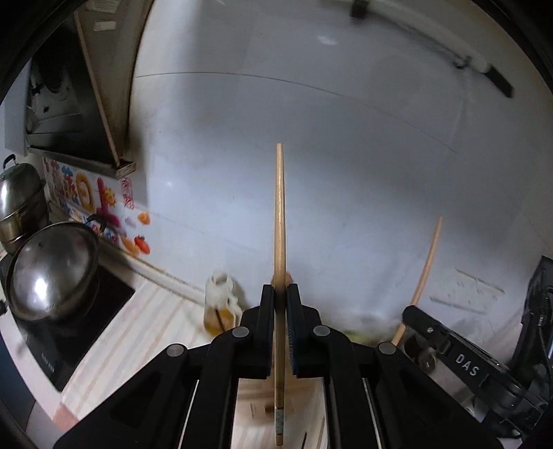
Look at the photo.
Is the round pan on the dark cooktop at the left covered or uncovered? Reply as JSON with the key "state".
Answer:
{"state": "covered"}
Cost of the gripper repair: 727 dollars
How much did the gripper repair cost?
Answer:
727 dollars
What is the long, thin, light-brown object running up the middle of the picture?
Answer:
A wooden stick
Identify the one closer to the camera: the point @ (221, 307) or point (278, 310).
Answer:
Point (278, 310)
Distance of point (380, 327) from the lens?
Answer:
40.7 cm
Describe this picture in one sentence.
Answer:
A fisheye view of a kitchen counter shows black gripper arms in front, a long thin wooden stick standing upright in the middle, and cookware on a dark cooktop at the left.
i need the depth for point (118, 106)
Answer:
24.6 cm
